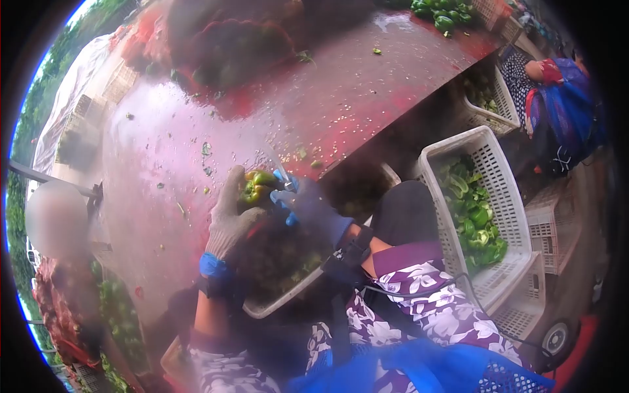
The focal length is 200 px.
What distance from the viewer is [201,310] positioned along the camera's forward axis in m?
0.261

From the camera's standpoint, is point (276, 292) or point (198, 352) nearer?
point (198, 352)

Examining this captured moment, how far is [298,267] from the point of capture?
52.6cm

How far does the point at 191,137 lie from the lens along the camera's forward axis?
476 mm

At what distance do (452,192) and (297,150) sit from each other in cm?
51.4

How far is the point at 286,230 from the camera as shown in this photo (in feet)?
1.744

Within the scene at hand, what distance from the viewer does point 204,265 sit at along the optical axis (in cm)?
27.8

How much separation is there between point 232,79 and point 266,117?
0.223m

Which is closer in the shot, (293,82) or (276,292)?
(293,82)

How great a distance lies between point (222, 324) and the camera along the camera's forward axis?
0.877ft

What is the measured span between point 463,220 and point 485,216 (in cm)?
11.5

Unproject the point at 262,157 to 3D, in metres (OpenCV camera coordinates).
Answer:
(-0.113, -0.111, 0.432)

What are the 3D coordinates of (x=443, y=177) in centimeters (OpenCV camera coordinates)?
(41.6, -9.5, 54.3)

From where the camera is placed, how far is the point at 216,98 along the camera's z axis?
0.492 m

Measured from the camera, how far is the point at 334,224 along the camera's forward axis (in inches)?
11.06

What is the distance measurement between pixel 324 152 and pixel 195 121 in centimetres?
40.3

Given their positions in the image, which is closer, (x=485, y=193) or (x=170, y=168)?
(x=170, y=168)

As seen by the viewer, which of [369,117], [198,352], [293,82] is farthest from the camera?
[293,82]

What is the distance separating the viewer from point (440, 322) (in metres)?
0.203

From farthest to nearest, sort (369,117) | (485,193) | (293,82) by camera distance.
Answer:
(485,193) → (293,82) → (369,117)

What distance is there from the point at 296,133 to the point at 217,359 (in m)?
0.477

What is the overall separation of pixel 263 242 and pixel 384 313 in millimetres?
382

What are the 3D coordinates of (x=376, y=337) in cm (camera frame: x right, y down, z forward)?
(12.3, 25.2, 31.8)
